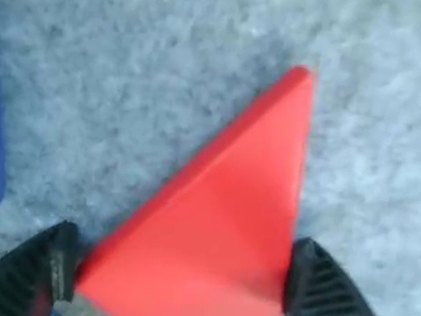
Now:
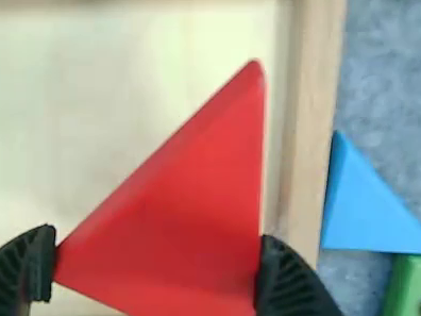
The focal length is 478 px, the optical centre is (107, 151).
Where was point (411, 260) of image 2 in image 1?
out of view
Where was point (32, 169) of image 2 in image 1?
out of view
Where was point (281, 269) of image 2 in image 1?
on the gripper
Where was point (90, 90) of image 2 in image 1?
out of view
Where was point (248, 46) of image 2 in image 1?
out of view
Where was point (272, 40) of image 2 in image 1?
out of view
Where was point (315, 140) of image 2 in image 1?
out of view
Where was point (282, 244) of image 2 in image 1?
on the gripper
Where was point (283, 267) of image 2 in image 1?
on the gripper
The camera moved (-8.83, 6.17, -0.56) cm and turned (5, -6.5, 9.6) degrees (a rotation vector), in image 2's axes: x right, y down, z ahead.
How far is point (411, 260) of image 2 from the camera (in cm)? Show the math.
Same point in image 1: out of view, so can't triangulate
Depth ≈ 13.5 cm
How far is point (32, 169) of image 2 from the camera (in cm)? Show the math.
Same point in image 1: out of view, so can't triangulate
Depth ≈ 13.6 cm
